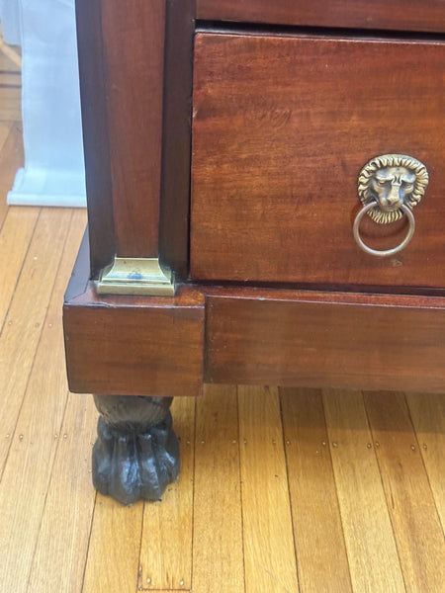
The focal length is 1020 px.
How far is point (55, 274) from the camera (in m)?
1.531
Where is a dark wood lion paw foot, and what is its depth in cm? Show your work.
Location: (134, 448)
Opposite edges: (133, 396), (134, 501)
Span in the image = sqrt((134 - 133)^2 + (501 - 396)^2) = 105 px
Actual span: about 11.7 cm
Depth = focal length * actual span / span in the image = 1020 * 11.7 / 105 = 113.7 cm
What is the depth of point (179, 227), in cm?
96.2
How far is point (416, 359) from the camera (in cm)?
102.7
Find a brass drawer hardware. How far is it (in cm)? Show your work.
Location: (390, 195)
Opposite edges: (372, 254), (402, 154)
Span in the image = sqrt((402 - 372)^2 + (254 - 154)^2) = 104 px
Actual span: about 9.4 cm
Depth = focal length * actual span / span in the image = 1020 * 9.4 / 104 = 92.2 cm
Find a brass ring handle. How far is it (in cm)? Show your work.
Location: (384, 251)
Opposite edges: (354, 234), (414, 229)
Span in the image = sqrt((414 - 354)^2 + (234 - 229)^2) = 60 px
Actual span: about 5.5 cm
Depth = focal length * actual span / span in the image = 1020 * 5.5 / 60 = 93.5 cm
